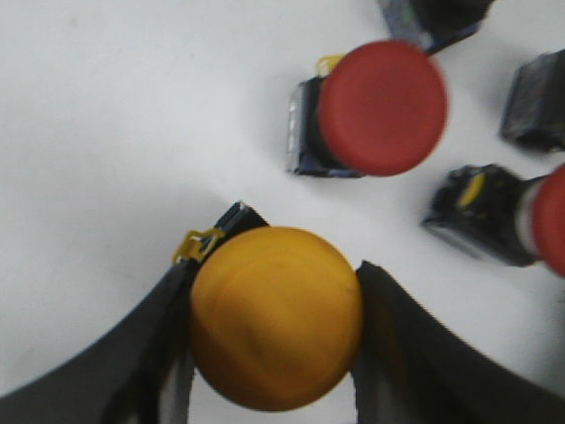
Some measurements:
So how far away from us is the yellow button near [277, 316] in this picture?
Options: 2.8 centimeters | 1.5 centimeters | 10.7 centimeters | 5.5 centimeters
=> 10.7 centimeters
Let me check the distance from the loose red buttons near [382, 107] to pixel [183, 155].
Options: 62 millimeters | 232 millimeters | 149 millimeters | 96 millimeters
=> 96 millimeters
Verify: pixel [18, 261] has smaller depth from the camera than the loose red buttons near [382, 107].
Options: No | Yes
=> No
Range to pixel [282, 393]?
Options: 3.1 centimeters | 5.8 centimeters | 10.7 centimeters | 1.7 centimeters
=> 10.7 centimeters
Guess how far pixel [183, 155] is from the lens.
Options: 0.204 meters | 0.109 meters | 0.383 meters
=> 0.204 meters
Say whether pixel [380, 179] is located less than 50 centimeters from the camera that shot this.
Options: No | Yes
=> Yes
